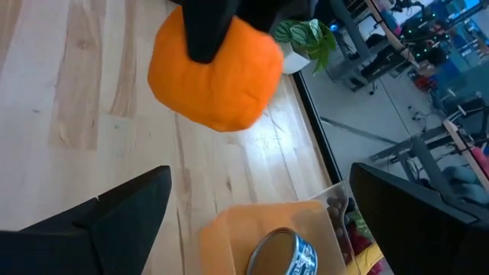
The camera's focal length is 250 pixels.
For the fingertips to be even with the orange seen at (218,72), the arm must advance 0.025 m.
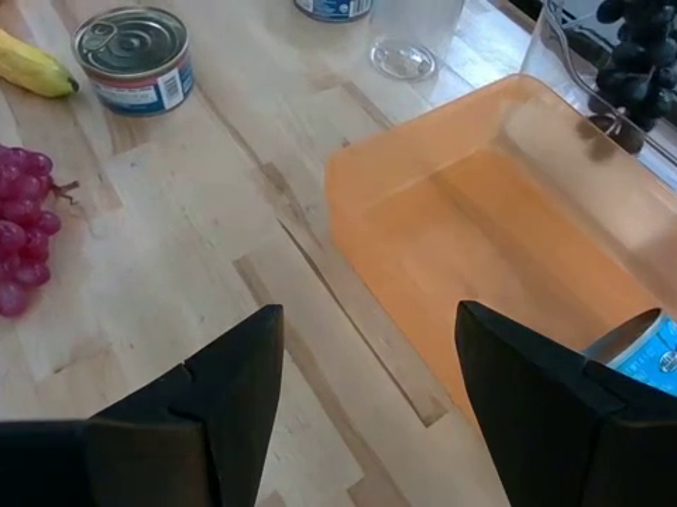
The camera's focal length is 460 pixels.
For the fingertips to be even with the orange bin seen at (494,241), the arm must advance 0.222 m.
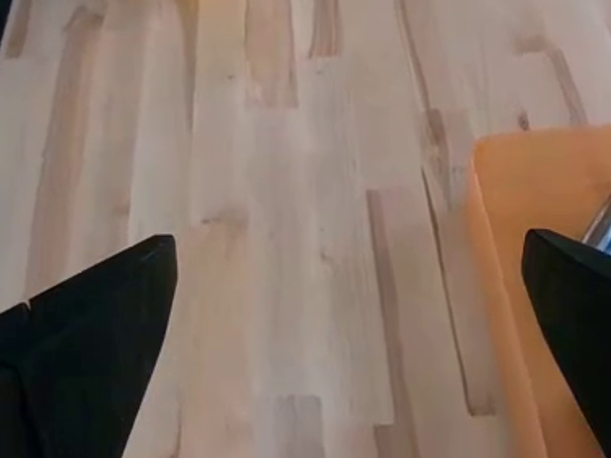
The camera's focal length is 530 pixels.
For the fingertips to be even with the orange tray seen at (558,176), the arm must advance 0.246 m.
